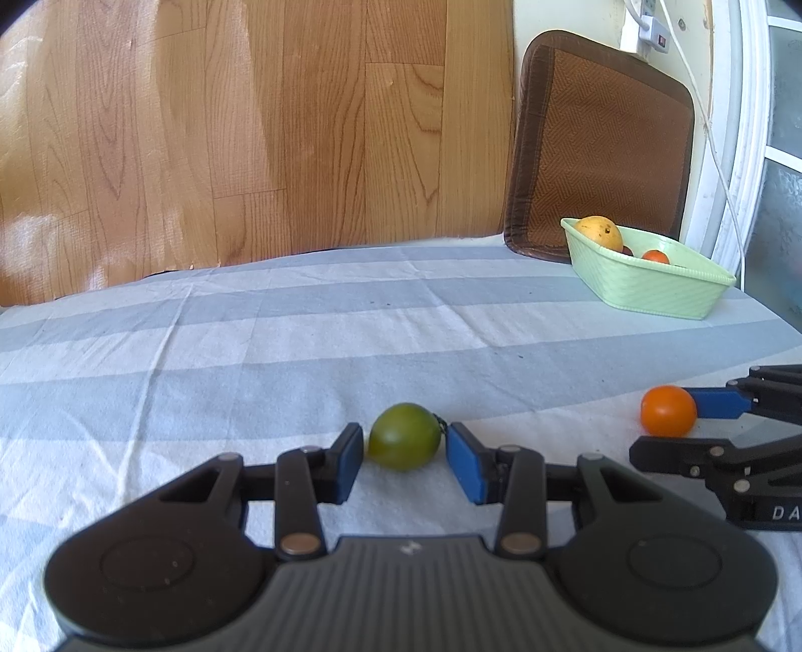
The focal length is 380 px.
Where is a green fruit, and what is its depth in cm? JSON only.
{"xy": [405, 437], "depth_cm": 14.8}
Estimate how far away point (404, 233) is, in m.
0.453
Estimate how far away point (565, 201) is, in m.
0.462
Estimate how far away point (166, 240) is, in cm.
36.2
